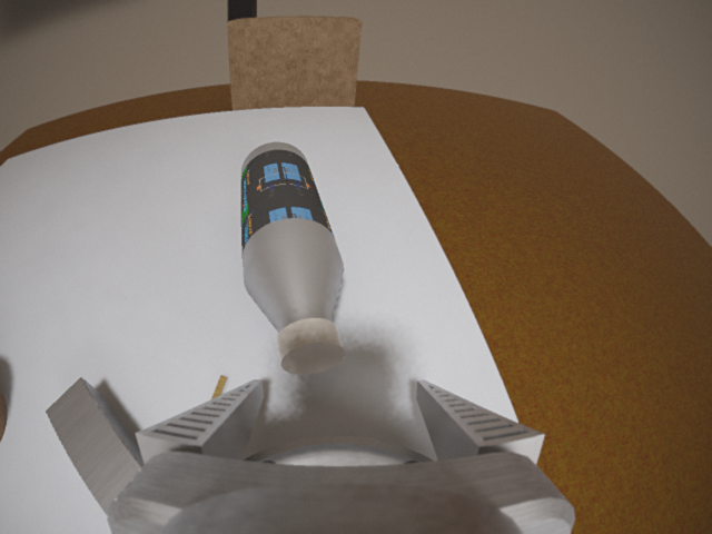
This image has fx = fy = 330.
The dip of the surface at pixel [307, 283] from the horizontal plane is 27°.
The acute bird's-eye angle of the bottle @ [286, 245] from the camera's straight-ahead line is 21°.
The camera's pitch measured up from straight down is 45°.
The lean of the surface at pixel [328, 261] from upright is 40°.
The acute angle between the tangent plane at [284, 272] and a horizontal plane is 29°.
